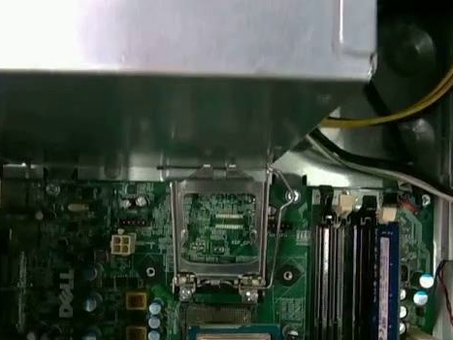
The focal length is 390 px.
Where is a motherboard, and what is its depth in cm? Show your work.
Position in the image: (103, 304)
Edges: (8, 305), (426, 309)
Size in the image = sqrt((426 - 8)**2 + (309 - 305)**2) = 418 px
Physical size ~ 23.0 cm
Depth = focal length * physical size / size in the image = 390 * 23.0 / 418 = 21.5 cm
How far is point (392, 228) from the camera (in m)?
0.18
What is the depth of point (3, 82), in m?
0.08
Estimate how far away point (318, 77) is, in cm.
7.1
